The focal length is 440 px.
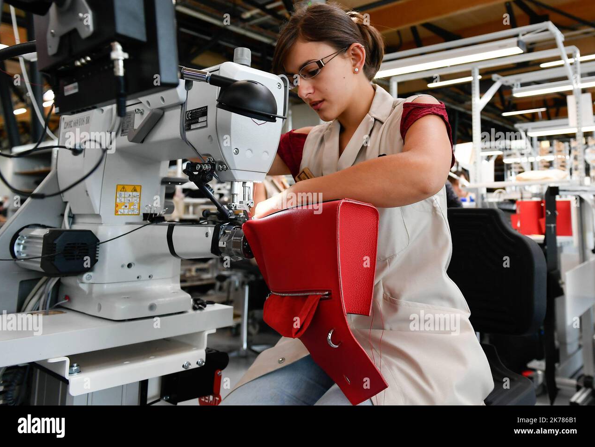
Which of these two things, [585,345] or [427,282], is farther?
[585,345]

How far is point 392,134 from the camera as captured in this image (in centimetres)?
99

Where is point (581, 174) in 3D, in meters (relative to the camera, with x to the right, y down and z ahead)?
(2.02, -0.35, 3.12)

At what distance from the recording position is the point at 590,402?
2739 mm

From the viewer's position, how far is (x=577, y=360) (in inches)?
130

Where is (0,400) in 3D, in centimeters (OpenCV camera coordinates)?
(-74, 44, 109)

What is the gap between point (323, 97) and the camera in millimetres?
1044

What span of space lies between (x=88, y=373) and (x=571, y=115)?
14.2 ft

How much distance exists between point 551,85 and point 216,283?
4.44 metres

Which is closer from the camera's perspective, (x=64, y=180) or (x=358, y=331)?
(x=358, y=331)

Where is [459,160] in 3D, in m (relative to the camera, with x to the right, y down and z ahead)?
(1.68, -0.66, 4.55)

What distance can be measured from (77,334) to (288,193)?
545mm

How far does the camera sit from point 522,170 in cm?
804

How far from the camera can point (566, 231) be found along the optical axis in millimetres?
3132

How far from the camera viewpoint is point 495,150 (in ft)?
19.4

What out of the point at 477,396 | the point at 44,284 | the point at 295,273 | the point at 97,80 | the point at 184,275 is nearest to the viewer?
the point at 97,80

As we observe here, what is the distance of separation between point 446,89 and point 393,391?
903cm

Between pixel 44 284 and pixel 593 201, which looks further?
pixel 593 201

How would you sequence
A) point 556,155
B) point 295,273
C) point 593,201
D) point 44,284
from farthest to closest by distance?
1. point 556,155
2. point 593,201
3. point 44,284
4. point 295,273

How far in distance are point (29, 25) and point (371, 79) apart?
6.64 ft

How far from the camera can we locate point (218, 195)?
4.35 meters

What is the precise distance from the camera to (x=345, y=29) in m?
1.03

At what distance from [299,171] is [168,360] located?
1.99ft
